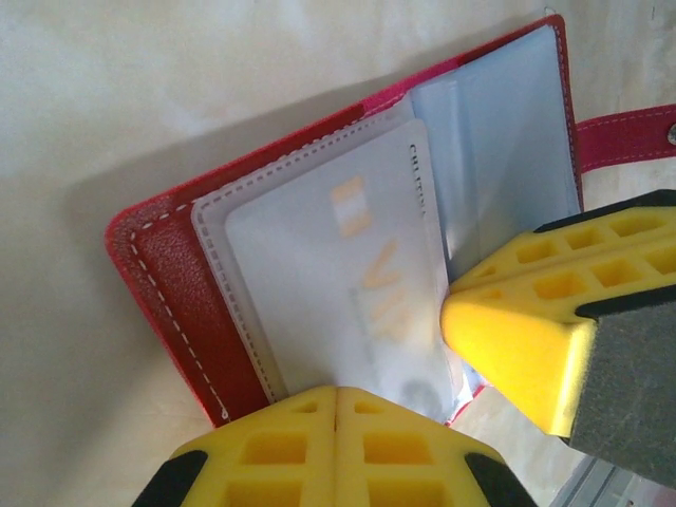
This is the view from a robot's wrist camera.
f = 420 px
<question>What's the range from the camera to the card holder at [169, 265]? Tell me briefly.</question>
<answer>From the viewpoint of this photo, the card holder at [169, 265] is 6.8 centimetres away.</answer>
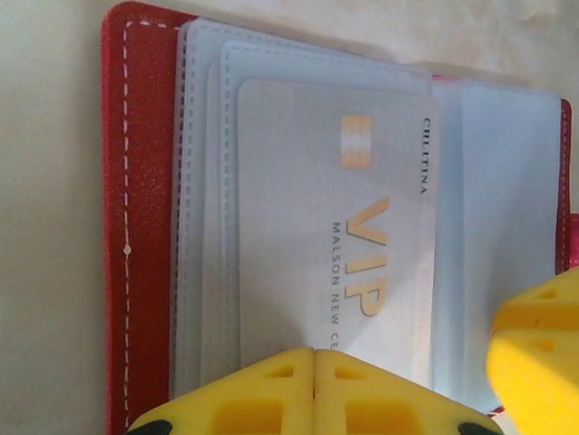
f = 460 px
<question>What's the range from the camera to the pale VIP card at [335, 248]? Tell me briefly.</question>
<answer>From the viewpoint of this photo, the pale VIP card at [335, 248] is 9.5 centimetres away.</answer>
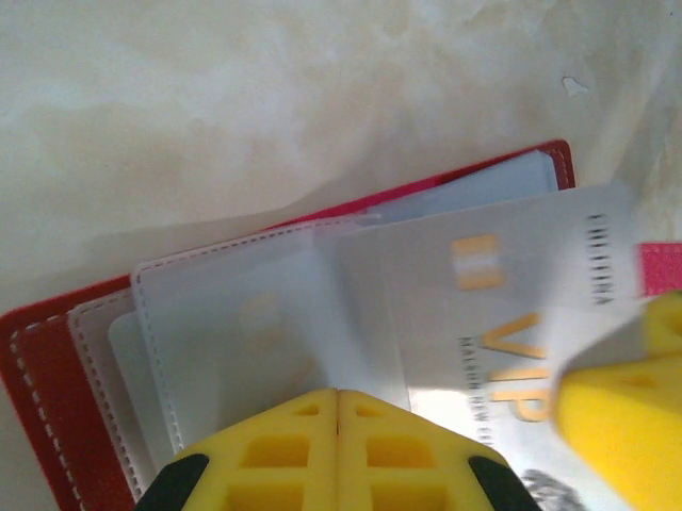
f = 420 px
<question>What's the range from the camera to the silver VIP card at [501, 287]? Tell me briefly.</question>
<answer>From the viewpoint of this photo, the silver VIP card at [501, 287] is 8.0 centimetres away.</answer>
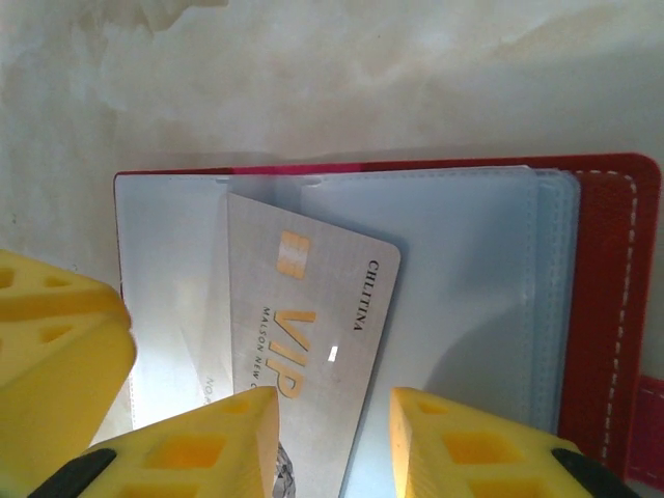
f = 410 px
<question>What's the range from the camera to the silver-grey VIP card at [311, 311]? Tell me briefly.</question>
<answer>From the viewpoint of this photo, the silver-grey VIP card at [311, 311] is 10.3 centimetres away.</answer>
